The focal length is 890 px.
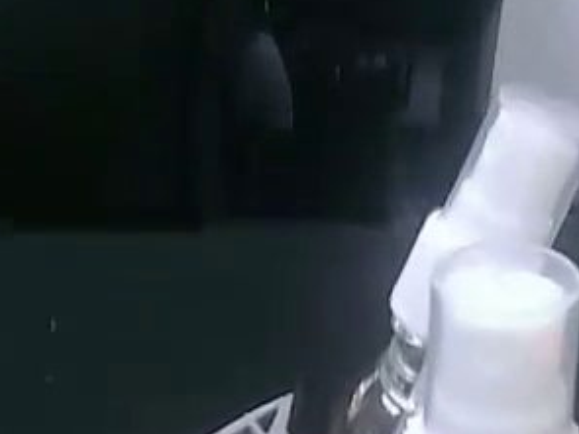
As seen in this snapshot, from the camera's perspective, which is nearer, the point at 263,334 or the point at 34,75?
the point at 263,334

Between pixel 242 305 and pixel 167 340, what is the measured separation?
3.6cm

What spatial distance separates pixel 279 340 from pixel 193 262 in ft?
0.231

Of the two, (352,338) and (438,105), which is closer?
(352,338)

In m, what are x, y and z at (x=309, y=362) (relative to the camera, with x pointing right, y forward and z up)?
(0.007, 0.345, -0.056)

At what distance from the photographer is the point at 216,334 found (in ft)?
1.188

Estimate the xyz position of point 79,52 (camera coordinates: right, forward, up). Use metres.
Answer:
(-0.133, 0.600, 0.105)

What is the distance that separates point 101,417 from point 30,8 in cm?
33.4

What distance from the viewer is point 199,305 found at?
380mm

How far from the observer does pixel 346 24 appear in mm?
1408

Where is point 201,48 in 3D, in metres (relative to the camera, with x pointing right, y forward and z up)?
(-0.059, 0.626, 0.115)

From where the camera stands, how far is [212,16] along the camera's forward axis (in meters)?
0.619

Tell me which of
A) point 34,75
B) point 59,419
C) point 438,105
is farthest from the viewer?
point 438,105

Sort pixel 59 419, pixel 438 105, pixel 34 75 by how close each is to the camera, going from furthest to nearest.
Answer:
1. pixel 438 105
2. pixel 34 75
3. pixel 59 419

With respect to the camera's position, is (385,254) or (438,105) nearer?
(385,254)

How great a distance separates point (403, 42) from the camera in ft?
4.702

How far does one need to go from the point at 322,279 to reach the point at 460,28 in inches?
44.34

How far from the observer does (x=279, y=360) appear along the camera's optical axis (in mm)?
346

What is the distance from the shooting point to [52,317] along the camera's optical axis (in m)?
0.373

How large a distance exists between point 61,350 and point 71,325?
0.053 feet

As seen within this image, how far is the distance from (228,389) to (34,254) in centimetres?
12.9

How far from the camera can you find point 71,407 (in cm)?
32.6

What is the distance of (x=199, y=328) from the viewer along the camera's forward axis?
1.201 ft
